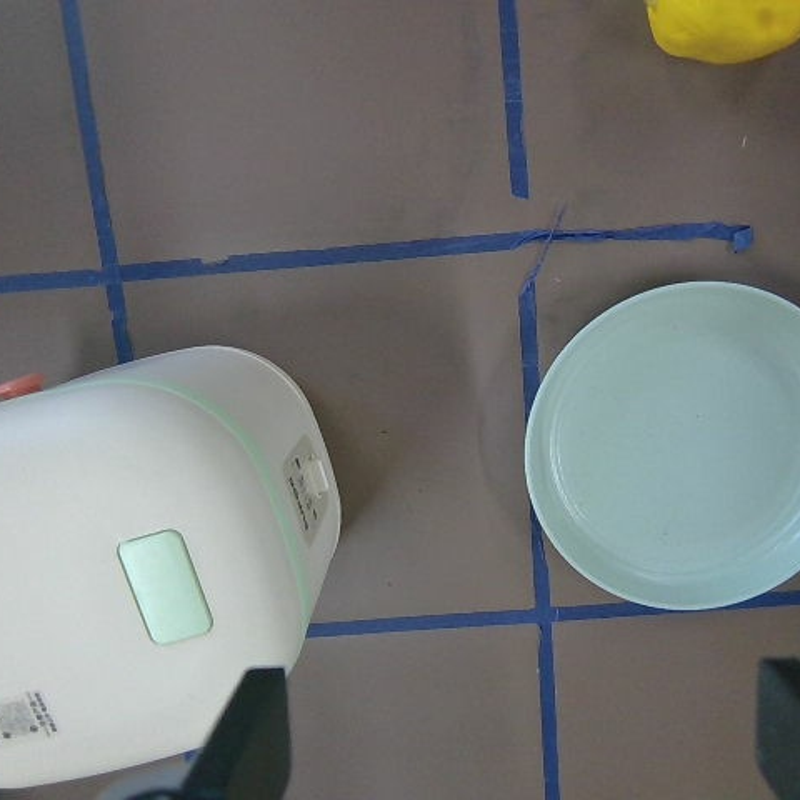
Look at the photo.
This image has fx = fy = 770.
- If the photo were rotated 90 degrees clockwise, which would be further left: the pale green button seen at (159, 567) or the orange handle seen at (29, 384)?
a. the orange handle
b. the pale green button
- b
- If the hand sits mid-frame, which side of it, right or left, has less room to spare because of the pale green button seen at (159, 567)?
a. right
b. left
- b
- To guide a person at the camera from the pale green button seen at (159, 567) to the orange handle seen at (29, 384), do I say go right or left?
a. right
b. left
- b
- Looking from the bottom of the picture upward, is the pale green button seen at (159, 567) seen later than the orange handle seen at (29, 384)?
a. yes
b. no
- b
- After mirroring the image top-to-bottom, on which side of the gripper, left or right, would the orange handle seen at (29, 384) sit?
a. right
b. left
- b
